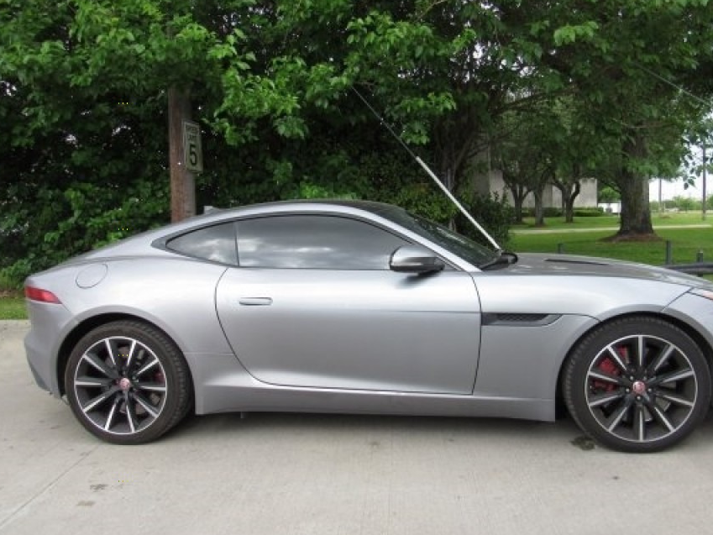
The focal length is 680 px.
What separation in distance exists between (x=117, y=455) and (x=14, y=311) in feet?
19.0

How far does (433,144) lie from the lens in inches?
396

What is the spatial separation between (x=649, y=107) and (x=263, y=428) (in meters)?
6.39

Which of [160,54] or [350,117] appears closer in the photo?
[160,54]

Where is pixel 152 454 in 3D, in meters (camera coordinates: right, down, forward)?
(-1.20, 1.10, 4.05)

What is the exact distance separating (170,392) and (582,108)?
21.4ft

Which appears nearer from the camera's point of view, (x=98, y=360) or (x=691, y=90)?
(x=98, y=360)

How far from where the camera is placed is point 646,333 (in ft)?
12.2

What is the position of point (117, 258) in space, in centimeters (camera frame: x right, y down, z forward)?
(-153, -6, 440)

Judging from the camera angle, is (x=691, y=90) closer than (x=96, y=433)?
No

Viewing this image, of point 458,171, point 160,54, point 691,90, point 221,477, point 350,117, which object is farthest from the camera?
point 691,90

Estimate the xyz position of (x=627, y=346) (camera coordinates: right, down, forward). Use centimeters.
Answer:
(152, 44, 375)

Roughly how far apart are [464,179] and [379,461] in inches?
296

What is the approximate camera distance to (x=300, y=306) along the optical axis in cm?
398

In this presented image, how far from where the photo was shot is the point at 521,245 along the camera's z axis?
776 inches

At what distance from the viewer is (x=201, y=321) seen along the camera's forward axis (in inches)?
160

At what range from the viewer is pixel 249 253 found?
4268mm

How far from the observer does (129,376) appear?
4168mm

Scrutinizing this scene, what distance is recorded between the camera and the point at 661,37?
7.84 meters

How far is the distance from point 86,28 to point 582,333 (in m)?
5.59

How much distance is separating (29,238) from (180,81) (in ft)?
13.9

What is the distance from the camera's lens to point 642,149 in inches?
354

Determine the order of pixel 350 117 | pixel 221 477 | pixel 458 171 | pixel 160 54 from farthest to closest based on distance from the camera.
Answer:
pixel 458 171
pixel 350 117
pixel 160 54
pixel 221 477
